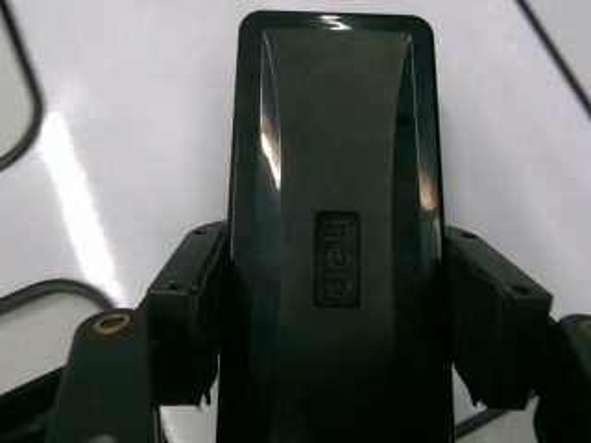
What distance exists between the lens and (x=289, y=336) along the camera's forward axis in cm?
7.2

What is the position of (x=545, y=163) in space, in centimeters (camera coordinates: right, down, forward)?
(8.0, -1.9, 12.9)

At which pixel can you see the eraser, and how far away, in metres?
(331,167), 0.081 metres

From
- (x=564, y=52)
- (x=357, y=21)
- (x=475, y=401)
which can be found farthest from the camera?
(x=564, y=52)

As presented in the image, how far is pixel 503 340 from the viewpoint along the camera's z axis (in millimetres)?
62

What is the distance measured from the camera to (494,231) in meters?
0.12

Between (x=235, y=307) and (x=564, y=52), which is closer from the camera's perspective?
(x=235, y=307)

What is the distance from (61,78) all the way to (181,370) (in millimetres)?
108

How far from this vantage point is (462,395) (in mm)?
110

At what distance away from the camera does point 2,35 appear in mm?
128

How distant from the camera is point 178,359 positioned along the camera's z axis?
0.06 metres

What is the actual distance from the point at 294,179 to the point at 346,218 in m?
0.01

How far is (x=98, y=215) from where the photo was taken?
0.12m

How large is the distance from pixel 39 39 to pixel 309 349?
130 millimetres

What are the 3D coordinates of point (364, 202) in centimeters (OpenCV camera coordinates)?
(1.4, -0.4, 7.9)

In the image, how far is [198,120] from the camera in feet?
0.41

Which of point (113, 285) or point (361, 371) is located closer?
point (361, 371)

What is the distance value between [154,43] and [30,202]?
6.3 cm
